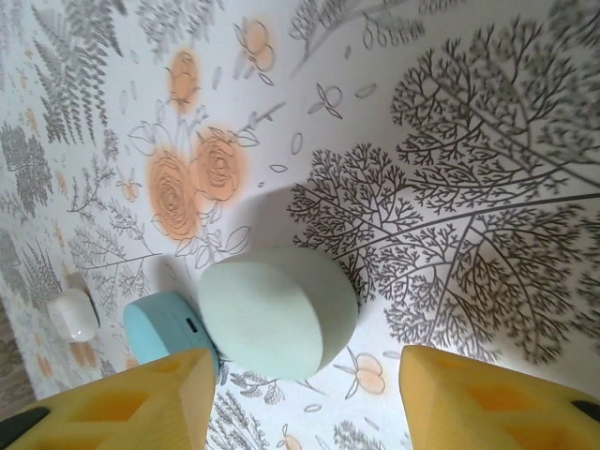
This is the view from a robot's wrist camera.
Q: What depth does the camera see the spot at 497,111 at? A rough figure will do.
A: 0.08m from the camera.
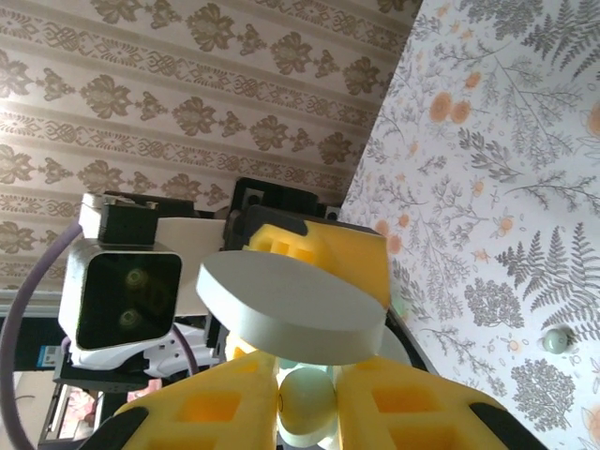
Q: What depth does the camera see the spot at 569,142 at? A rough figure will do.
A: 0.33m from the camera.
